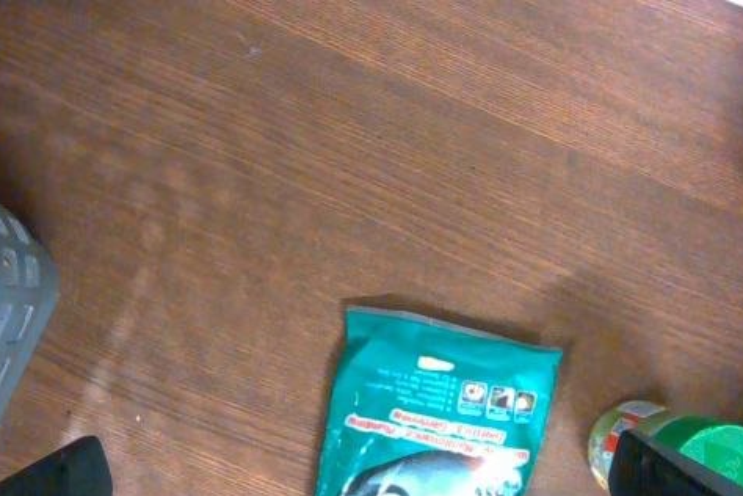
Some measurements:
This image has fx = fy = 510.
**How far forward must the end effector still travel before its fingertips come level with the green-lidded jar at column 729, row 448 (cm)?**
12.4 cm more.

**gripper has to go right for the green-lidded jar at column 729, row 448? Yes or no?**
Yes.

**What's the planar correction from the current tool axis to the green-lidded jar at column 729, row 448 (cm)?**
Move the gripper 18.7 cm right and 11.6 cm down.

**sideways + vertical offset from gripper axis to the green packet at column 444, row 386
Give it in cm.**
To line the gripper up with the green packet at column 444, row 386 in its own frame, it should move 5.0 cm right and 12.2 cm down.

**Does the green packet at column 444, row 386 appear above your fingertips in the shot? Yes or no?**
Yes.

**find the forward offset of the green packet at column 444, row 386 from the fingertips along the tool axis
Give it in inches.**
7.2 in in the pointing direction.

